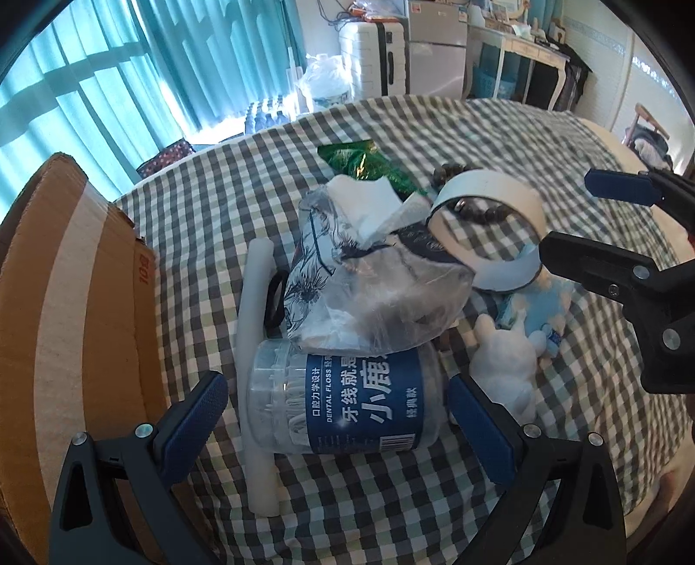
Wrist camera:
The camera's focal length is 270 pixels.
**Question:** Let me know the depth of the checked bed at (x=499, y=130). (in centimeters)
**Answer:** 24.3

**Question:** Estimate, in the real 3D scene, the distance from the checked bed at (x=499, y=130) to the spot at pixel (x=222, y=426). (in centimeters)
**Answer:** 42.0

**Question:** Estimate the camera's range to the spot at pixel (x=521, y=408). (in centimeters)
**Answer:** 10.0

